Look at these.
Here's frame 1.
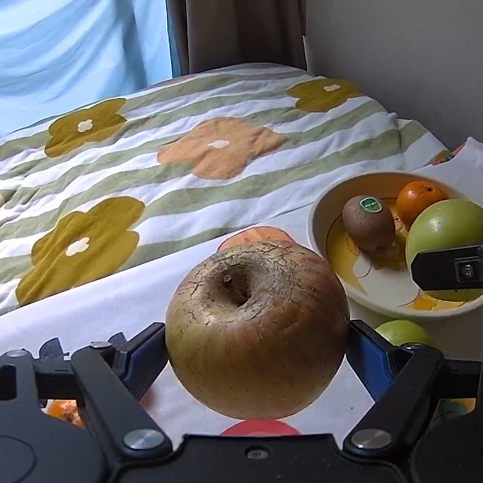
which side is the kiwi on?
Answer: right
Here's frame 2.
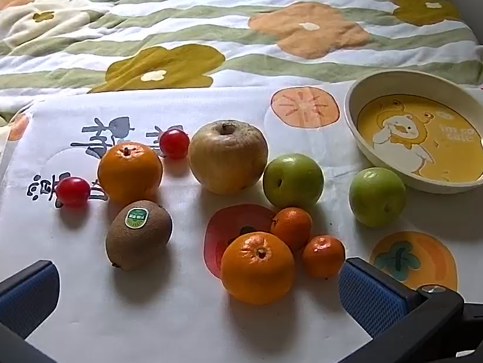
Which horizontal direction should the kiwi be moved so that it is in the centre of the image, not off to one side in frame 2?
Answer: right
